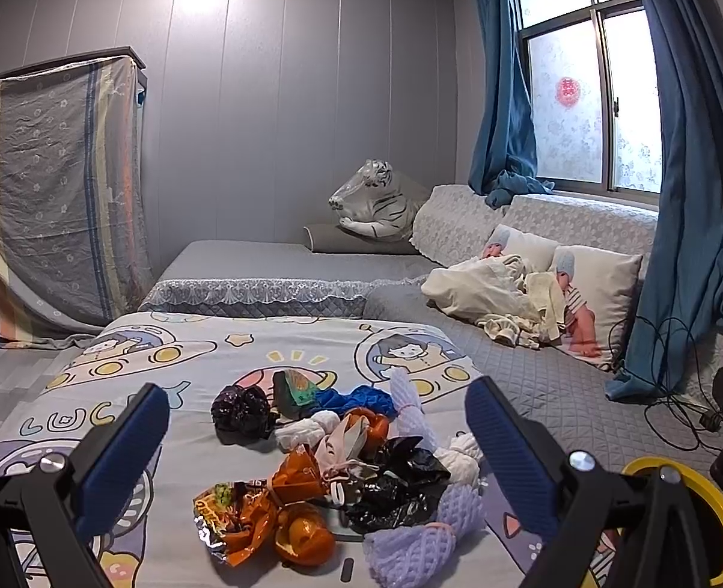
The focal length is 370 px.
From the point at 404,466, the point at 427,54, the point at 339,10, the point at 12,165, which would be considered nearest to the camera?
the point at 404,466

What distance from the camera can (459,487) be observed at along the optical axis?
303 millimetres

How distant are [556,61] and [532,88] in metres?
0.278

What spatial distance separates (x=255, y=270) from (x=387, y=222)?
3.350ft

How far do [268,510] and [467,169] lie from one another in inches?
106.09

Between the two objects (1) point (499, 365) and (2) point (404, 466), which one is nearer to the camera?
(2) point (404, 466)

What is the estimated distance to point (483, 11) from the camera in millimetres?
1785

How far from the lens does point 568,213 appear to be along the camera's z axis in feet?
4.608

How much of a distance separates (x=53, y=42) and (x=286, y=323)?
2.798 m

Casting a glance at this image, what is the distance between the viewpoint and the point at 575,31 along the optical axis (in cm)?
149.6

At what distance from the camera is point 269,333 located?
0.698m

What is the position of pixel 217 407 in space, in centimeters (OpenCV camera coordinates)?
(-17.2, 14.0, 41.3)

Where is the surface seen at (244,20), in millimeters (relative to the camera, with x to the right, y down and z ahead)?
(-738, -1875, 1922)

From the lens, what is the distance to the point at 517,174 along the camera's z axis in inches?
70.47

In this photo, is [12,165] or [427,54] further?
[427,54]

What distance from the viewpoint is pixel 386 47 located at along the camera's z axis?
2.284 metres

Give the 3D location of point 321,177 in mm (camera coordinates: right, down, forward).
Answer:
(-260, -795, 2423)

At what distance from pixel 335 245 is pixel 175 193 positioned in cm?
111.4

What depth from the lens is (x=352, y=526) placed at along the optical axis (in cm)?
30.1

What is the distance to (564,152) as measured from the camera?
1.847 metres

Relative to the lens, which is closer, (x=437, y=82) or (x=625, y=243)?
(x=625, y=243)

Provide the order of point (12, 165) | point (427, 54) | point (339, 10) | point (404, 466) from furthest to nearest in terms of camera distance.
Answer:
point (427, 54) → point (339, 10) → point (12, 165) → point (404, 466)

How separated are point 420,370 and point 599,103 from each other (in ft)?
6.220
